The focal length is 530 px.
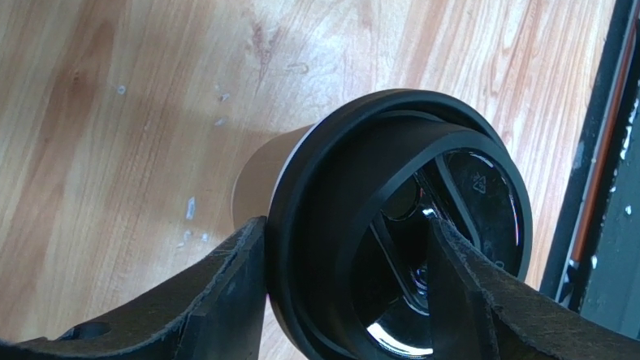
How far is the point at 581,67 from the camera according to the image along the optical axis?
0.31 metres

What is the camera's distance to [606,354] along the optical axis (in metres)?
0.06

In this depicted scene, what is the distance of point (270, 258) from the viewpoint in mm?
137

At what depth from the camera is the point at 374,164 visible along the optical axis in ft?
0.43

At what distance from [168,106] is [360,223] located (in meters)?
0.12

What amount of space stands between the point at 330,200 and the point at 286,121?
0.11 m

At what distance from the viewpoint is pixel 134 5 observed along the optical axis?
20.6 centimetres

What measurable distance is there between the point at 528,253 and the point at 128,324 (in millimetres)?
120

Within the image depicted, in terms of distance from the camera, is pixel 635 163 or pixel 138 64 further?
pixel 635 163

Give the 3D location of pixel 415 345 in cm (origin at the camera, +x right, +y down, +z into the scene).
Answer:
(2.6, 4.5, 14.1)

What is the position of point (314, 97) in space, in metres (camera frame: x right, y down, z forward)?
(-0.002, -0.037, 0.240)

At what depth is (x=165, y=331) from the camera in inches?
2.90

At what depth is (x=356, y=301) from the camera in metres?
0.13

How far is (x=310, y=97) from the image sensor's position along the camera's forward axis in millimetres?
239

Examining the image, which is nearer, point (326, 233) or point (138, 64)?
point (326, 233)

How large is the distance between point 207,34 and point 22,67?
0.224ft

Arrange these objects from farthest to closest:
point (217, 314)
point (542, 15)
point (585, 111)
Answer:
point (585, 111), point (542, 15), point (217, 314)

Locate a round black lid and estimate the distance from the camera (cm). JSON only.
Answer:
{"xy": [395, 245], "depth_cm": 13.7}
